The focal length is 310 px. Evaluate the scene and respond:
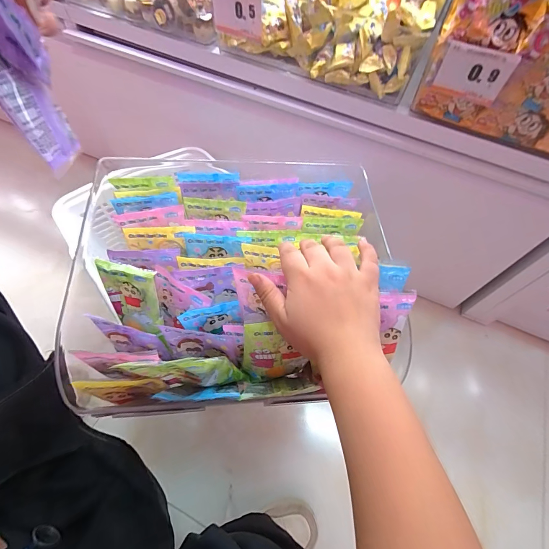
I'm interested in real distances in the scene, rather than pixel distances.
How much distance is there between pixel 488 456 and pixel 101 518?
2.145ft

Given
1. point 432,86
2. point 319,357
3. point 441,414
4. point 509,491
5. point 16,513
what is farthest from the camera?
point 441,414

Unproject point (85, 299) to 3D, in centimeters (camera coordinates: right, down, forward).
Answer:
(-38.8, 5.0, 64.1)

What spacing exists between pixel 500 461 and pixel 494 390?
0.131 metres

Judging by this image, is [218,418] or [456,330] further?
[456,330]

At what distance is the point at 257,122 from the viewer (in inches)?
23.53

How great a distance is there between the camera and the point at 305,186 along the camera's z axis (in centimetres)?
42.0

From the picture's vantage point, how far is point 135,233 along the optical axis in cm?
36.1

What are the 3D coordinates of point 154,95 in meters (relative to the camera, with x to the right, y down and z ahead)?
(-0.244, -0.363, 0.633)

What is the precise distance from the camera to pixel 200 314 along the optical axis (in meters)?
0.332

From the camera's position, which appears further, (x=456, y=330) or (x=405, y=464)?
(x=456, y=330)

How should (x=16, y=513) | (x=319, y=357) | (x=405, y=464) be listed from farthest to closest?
1. (x=16, y=513)
2. (x=319, y=357)
3. (x=405, y=464)

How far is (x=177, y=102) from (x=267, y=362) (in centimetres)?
57.5

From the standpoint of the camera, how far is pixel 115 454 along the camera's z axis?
385 millimetres

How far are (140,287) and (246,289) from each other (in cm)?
12.0

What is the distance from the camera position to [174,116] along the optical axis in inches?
26.53

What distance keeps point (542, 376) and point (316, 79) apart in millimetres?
739

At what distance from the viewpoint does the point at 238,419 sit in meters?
0.603

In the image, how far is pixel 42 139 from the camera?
0.264 m

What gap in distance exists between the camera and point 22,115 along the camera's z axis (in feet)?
0.812

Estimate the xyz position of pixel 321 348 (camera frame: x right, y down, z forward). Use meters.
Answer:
(0.036, 0.056, 0.239)

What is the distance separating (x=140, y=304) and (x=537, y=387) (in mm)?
773

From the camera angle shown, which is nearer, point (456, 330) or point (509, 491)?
point (509, 491)
